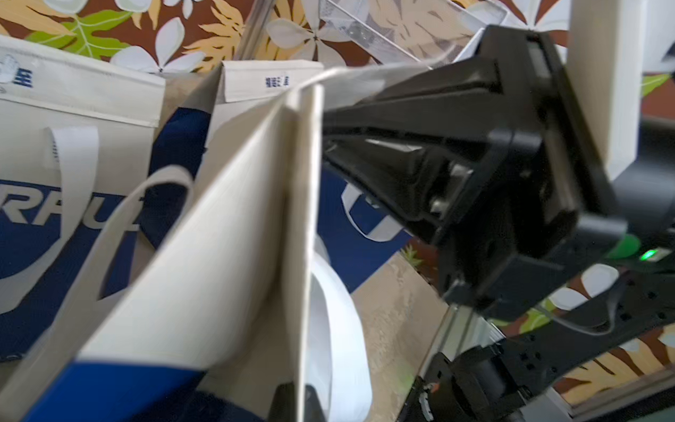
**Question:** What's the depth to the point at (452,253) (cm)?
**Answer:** 15.2 centimetres

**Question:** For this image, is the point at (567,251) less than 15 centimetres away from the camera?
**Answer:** yes

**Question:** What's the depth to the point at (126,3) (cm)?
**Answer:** 58.6 centimetres

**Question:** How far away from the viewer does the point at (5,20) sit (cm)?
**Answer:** 46.1 centimetres

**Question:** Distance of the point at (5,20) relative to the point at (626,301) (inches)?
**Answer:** 33.1 inches

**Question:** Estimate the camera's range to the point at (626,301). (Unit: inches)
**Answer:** 15.6 inches

